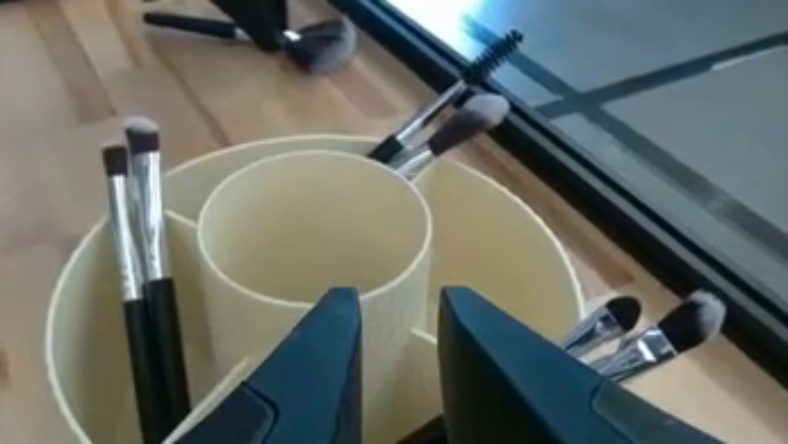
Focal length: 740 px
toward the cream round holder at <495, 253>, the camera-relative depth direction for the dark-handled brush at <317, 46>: closer
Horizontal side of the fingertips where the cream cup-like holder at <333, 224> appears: left
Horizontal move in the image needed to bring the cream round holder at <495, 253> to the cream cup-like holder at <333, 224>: left.
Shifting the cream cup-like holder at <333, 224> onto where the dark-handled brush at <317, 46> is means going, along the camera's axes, 1.4 centimeters to the left, 10.6 centimeters up and 25.8 centimeters forward.
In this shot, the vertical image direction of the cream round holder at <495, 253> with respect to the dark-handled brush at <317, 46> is down.
